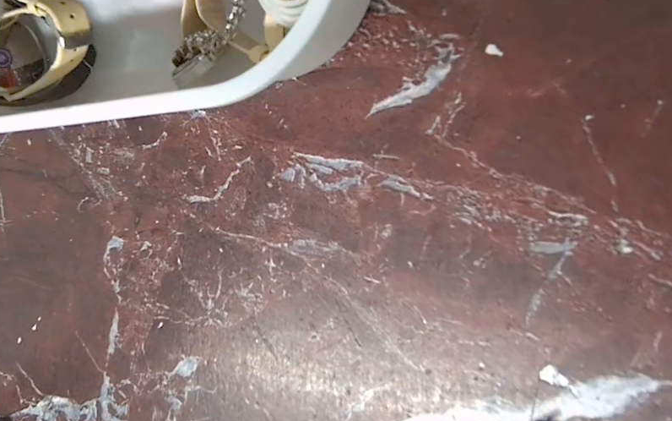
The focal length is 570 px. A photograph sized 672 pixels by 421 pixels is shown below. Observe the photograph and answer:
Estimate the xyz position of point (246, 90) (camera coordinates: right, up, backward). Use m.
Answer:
(-0.026, 0.032, -0.157)

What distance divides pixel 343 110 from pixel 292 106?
0.071ft

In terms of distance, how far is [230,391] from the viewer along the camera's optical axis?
0.26 m

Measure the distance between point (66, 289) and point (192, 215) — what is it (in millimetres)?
92

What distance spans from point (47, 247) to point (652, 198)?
268 mm

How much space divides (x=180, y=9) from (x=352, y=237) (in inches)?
4.58

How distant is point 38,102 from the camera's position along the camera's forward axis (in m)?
0.25

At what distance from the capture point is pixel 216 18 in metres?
0.21

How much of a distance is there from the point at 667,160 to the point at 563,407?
80mm

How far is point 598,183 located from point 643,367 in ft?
0.17

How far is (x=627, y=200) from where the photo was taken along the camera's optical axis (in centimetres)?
18.9

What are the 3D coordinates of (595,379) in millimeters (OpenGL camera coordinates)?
(79, -47, -202)

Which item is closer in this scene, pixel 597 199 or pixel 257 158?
pixel 597 199

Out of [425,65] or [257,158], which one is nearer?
[425,65]

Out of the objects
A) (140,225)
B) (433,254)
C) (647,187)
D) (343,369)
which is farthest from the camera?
(140,225)

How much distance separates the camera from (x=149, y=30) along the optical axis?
0.24 m

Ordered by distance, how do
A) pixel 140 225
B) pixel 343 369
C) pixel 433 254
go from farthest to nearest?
pixel 140 225
pixel 343 369
pixel 433 254

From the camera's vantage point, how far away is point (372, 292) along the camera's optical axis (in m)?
0.23

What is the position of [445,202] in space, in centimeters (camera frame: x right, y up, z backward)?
(3.7, 0.4, -20.9)

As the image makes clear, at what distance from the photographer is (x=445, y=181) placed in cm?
20.8

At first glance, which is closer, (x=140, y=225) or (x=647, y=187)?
(x=647, y=187)

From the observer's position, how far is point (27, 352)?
0.30m

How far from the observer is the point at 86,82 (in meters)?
0.26
